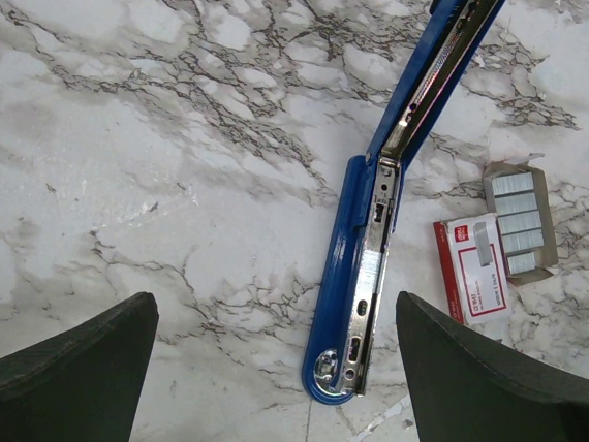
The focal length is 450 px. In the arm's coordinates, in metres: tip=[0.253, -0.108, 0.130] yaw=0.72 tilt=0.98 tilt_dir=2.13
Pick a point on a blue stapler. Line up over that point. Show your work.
Blue stapler: at (415, 121)
Spot straight below the gripper: (234, 294)
Offset right in the picture ≈ 0.092 m
Offset up in the picture ≈ 0.095 m
Picture right, in the arm's axes = (cos(yaw), sin(yaw)) = (cos(0.72), sin(0.72)) = (0.752, 0.659)
Picture up, in the arm's axes = (-sin(yaw), cos(yaw)) = (-0.659, 0.752)
Move = offset right * picture right + offset up * picture up = 0.092 * (0.752, 0.659) + 0.095 * (-0.659, 0.752) = (0.007, 0.132) m
New position = tip + move = (0.253, -0.108) + (0.007, 0.132) = (0.260, 0.024) m
Distance to move = sqrt(0.007^2 + 0.132^2) = 0.132 m
Lined up to begin with (within 0.02 m)? 0.132 >= 0.02, so no
